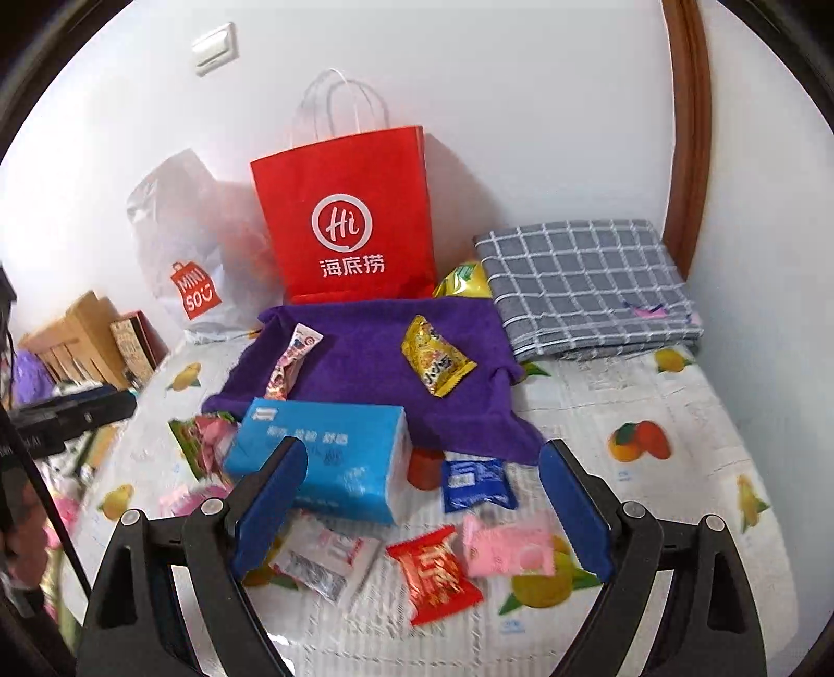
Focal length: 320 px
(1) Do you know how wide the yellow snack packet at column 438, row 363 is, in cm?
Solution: Roughly 4.9 cm.
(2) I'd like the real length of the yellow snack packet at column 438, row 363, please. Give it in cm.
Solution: Roughly 8.2 cm.
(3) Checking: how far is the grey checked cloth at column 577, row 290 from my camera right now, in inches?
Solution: Roughly 16.5 in.
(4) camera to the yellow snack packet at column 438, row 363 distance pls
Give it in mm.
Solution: Roughly 351 mm.
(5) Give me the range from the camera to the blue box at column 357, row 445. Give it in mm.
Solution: Roughly 242 mm.
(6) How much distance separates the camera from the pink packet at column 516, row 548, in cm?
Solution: Roughly 19.9 cm.
